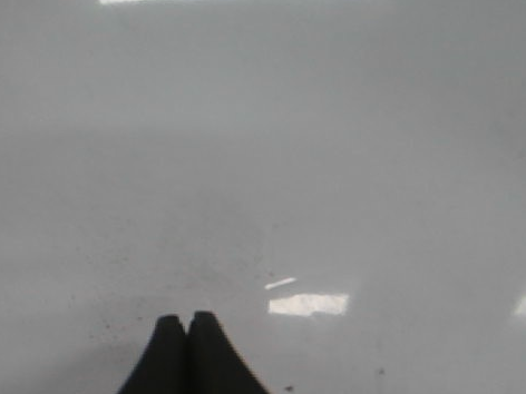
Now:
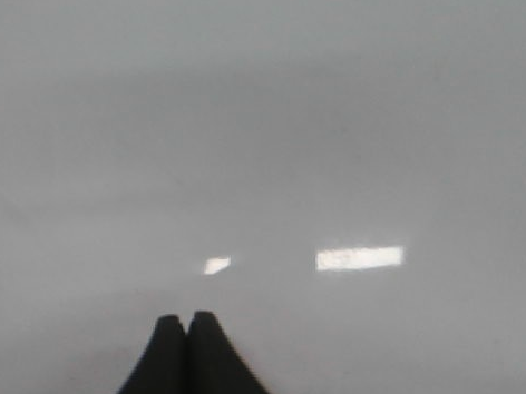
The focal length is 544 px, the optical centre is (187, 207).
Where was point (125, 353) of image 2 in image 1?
[59, 199]
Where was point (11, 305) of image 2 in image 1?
out of view
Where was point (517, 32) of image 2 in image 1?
out of view
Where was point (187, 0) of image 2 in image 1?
out of view
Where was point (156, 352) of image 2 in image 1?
on the gripper
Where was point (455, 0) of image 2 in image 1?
out of view
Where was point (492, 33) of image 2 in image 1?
out of view
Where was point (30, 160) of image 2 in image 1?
out of view
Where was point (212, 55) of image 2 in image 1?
out of view
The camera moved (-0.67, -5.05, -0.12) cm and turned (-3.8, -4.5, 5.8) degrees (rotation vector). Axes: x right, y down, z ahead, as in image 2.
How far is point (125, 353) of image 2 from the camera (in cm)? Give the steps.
Match in image 1: (59, 199)
Lens distortion: small
Without the rotation = (59, 199) rotated by (3.8, 4.5, -5.8) degrees = (101, 174)
Disparity in y = 174 - 353 = -179 px
Pixels from centre = 174 - 207 = -33 px
Depth = (focal length * move down - pixels from centre * move ahead) / disparity = (544 * (-5.05) - (-33) * (-0.12)) / (-179) = (-2747.2 - 3.96) / (-179) = -2751.16 / (-179) = 15.4 cm
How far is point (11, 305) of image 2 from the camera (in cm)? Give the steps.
Match in image 1: out of view, so can't triangulate
Depth by eye ~ 15.8 cm
